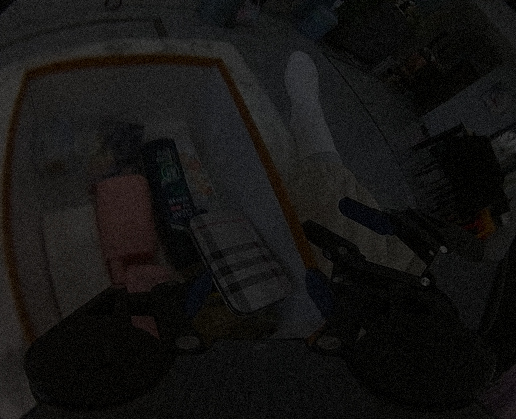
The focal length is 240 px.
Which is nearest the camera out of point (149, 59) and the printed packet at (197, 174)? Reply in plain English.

Should be point (149, 59).

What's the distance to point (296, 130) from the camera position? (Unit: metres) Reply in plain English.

It's roughly 0.42 m from the lens.

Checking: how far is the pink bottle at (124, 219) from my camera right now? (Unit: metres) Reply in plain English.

Maybe 0.17 m.

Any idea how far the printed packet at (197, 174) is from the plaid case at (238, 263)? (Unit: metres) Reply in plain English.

Approximately 0.14 m.

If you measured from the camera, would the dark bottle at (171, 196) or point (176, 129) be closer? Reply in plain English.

The dark bottle at (171, 196), by the look of it.

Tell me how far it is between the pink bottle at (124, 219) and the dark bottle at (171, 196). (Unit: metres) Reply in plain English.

Around 0.06 m, point to point.

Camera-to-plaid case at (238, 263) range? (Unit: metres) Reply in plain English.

It's 0.20 m away.

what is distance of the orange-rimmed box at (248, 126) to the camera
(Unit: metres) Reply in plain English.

Close to 0.22 m.

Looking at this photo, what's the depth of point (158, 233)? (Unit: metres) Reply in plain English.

Somewhere near 0.22 m.

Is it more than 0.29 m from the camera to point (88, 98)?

no

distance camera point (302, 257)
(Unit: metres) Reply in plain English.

Depth: 0.20 m.

